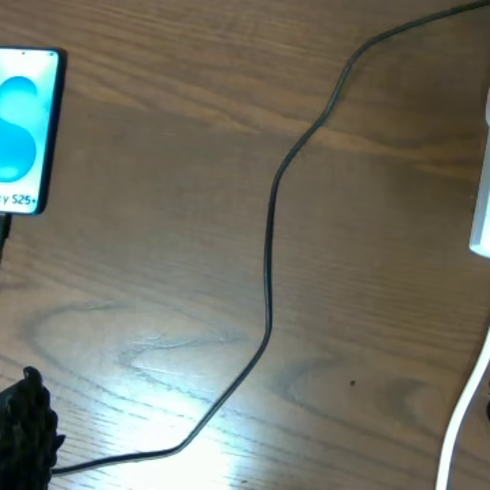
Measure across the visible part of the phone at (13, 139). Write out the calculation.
True size ≈ 15.6 cm
Edges: (3, 212), (27, 47)
Apparent size = √((27 − 3)² + (212 − 47)²) = 167 px
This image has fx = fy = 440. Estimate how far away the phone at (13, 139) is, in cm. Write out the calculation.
Depth = focal length × true size ÷ apparent size = 440 × 15.6 ÷ 167 = 41.1 cm
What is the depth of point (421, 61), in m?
0.398
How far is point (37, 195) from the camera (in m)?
0.399
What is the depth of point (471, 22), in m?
0.398
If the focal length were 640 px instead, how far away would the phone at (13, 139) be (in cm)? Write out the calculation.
Depth = focal length × true size ÷ apparent size = 640 × 15.6 ÷ 167 = 59.8 cm
